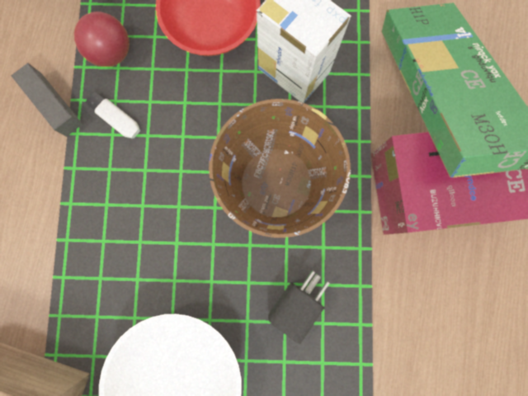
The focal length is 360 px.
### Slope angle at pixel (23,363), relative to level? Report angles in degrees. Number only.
90

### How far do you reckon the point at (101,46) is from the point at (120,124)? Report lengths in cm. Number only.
5.8

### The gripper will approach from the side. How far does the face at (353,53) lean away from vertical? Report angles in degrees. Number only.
90

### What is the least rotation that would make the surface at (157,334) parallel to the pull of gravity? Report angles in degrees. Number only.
44

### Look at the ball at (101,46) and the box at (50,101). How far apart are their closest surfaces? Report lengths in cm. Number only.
3.6

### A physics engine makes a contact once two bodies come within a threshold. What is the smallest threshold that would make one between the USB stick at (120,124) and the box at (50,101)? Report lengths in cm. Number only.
1.3

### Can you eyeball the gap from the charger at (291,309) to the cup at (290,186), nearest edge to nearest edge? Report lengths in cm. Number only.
3.6

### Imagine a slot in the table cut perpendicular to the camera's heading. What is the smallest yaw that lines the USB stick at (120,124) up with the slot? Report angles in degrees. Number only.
39

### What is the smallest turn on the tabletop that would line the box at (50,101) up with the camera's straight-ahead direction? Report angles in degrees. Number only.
40

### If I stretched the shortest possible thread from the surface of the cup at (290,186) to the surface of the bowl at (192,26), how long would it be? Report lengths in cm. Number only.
6.8

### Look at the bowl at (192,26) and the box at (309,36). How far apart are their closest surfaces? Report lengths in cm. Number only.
1.5

